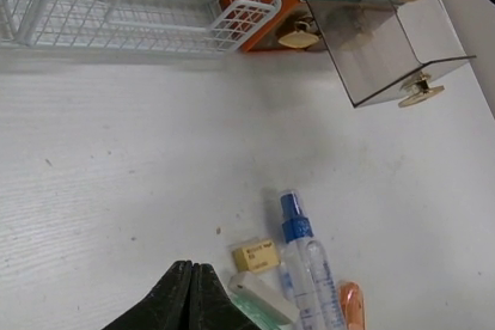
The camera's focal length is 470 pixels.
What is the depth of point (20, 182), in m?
0.285
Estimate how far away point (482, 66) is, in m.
0.709
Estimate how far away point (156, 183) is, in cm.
33.7
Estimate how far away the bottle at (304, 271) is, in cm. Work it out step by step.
Actual size: about 3.1 cm
Endpoints: (288, 276), (328, 266)
Size in the image = sqrt((328 - 288)^2 + (276 - 266)^2) = 41 px
Depth = focal length * actual size / size in the image = 470 * 3.1 / 41 = 35.5 cm
